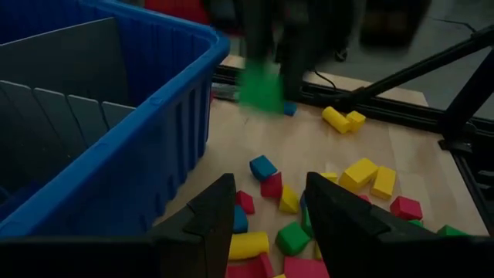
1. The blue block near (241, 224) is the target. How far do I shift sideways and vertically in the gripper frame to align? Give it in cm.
2.1 cm to the left and 16.0 cm down
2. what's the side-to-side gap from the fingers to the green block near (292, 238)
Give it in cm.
4.6 cm to the right
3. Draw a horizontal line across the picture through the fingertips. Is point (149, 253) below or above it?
below
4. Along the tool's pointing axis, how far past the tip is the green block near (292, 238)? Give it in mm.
167 mm
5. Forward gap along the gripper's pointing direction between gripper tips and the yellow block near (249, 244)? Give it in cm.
15.1 cm
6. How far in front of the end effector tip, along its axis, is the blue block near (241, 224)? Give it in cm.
17.6 cm
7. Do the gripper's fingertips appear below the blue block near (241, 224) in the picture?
no
